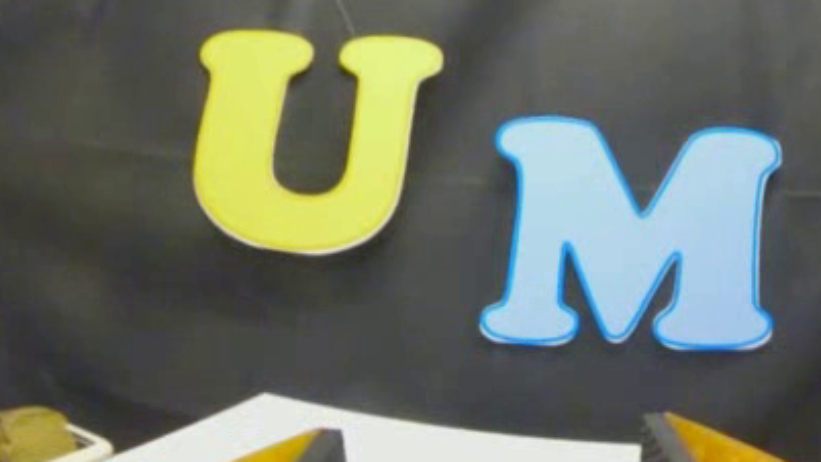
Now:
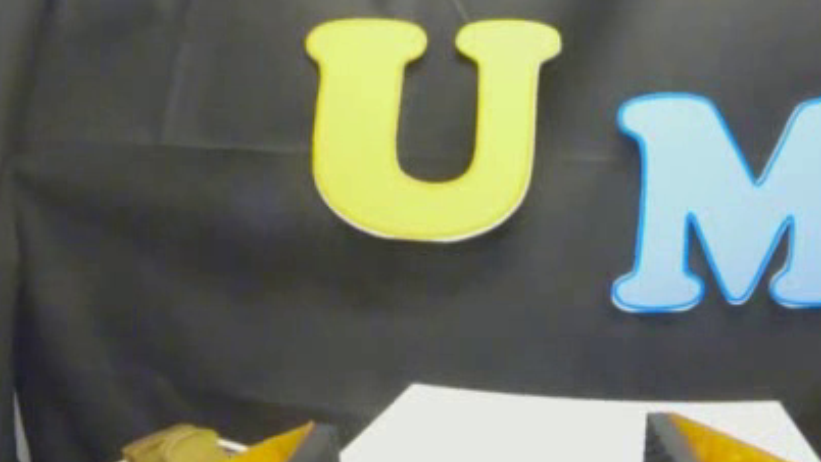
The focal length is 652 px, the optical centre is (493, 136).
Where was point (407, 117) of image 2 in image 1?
[286, 129]
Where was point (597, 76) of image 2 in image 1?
[480, 97]
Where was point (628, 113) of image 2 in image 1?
[507, 136]
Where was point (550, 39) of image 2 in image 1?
[432, 58]
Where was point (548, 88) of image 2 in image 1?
[427, 107]
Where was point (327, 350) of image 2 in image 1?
[196, 355]
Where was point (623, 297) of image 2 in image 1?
[492, 326]
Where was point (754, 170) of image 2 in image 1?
[639, 201]
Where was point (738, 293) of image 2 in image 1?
[617, 330]
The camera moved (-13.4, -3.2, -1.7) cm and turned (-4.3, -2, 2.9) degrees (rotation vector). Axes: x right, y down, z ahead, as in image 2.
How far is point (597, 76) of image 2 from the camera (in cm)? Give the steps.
Same point in image 1: (480, 97)
Lens distortion: too large to triangulate
Depth by eye: about 86.7 cm
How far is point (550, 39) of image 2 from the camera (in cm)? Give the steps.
Same point in image 1: (432, 58)
Lens distortion: too large to triangulate
Depth by eye: about 87.5 cm
